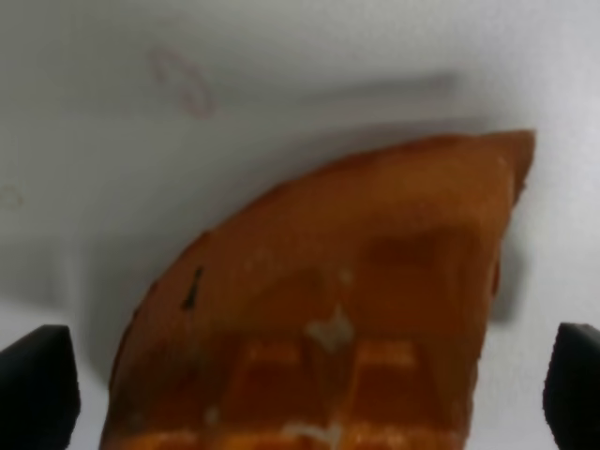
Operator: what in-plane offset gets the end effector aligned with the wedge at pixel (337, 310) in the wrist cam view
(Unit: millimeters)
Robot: 2 mm to the right, then 23 mm up
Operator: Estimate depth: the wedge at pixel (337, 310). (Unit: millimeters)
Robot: 98 mm
